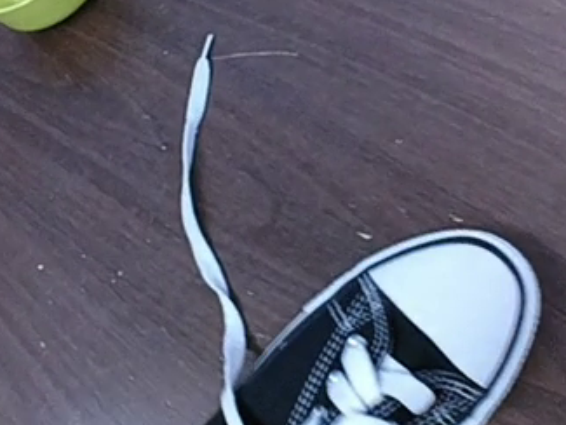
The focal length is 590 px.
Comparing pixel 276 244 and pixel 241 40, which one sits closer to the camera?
pixel 276 244

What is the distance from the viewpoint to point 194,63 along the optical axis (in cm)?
37.1

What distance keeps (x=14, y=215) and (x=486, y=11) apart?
32.7cm

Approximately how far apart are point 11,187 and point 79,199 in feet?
0.202

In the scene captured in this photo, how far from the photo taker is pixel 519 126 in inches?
11.77

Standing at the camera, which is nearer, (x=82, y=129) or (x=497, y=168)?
(x=497, y=168)

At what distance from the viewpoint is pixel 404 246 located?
0.264 meters

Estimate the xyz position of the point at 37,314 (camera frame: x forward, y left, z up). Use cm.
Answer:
(33.1, 14.7, -6.2)

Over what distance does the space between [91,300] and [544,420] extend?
247 mm

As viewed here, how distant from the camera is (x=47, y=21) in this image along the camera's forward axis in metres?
0.398

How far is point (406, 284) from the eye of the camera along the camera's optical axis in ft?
0.800

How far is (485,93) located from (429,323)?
14.7 centimetres

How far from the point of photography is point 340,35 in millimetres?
351

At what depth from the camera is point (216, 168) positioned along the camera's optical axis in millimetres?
336

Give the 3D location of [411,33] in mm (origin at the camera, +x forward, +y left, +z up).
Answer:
(338, -77, 107)

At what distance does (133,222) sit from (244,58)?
0.402 ft

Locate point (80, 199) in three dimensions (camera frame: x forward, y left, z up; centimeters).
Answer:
(35.3, 12.5, 0.7)

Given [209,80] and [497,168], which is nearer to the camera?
[497,168]

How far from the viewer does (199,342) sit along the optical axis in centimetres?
30.0

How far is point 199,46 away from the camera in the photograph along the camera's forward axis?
37.6 centimetres

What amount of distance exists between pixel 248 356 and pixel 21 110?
25.0 centimetres

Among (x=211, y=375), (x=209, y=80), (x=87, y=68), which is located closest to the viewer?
(x=211, y=375)

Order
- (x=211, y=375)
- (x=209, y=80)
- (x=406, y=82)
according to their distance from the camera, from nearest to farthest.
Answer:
(x=211, y=375)
(x=406, y=82)
(x=209, y=80)
